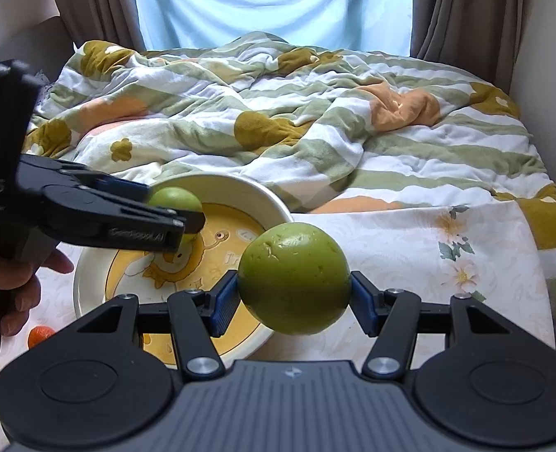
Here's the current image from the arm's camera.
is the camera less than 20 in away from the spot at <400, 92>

No.

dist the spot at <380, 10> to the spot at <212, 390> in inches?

54.7 in.

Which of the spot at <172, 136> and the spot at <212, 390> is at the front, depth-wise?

The spot at <212, 390>.

